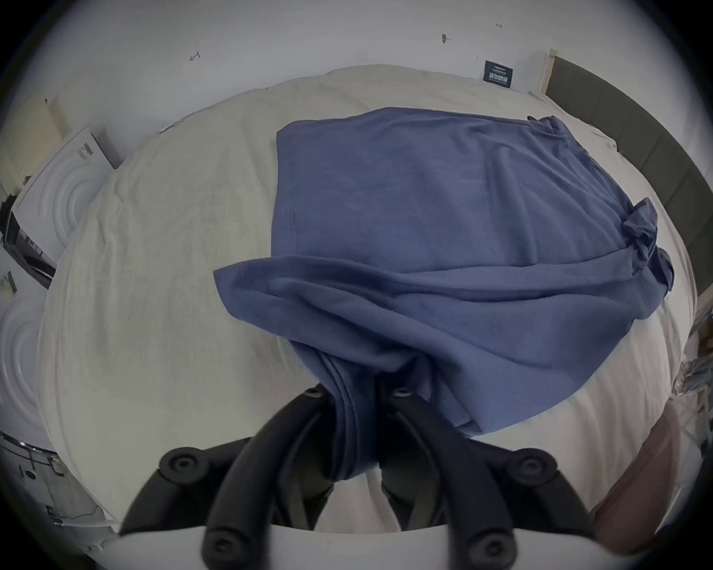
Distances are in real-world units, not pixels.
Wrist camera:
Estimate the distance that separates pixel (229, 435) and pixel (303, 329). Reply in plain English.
The 3D distance between pixel (229, 435) and pixel (303, 329) comes to 3.3 inches.
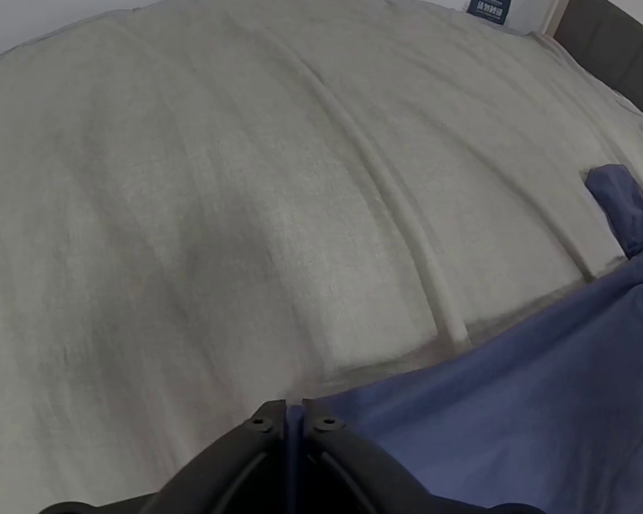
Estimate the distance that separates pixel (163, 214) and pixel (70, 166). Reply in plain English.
The 3D distance between pixel (163, 214) and pixel (70, 166) comes to 4.2 inches.
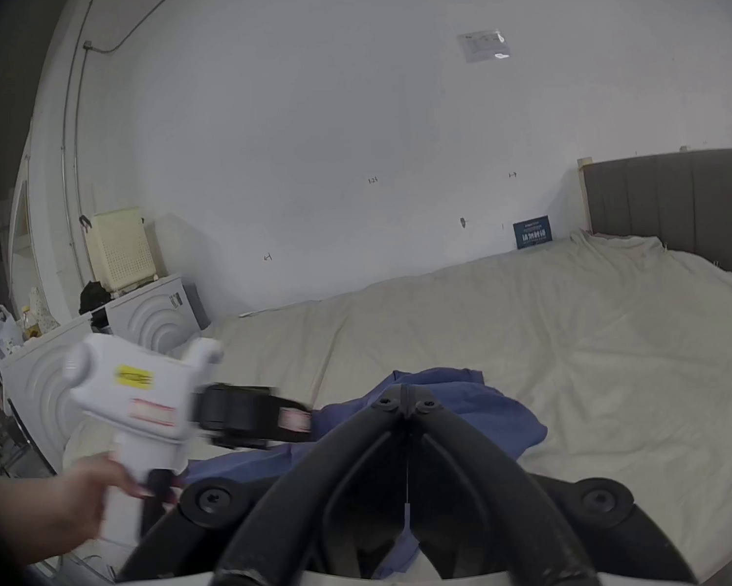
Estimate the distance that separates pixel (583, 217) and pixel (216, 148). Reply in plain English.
The 3D distance between pixel (583, 217) and pixel (216, 148) comes to 75.8 inches.
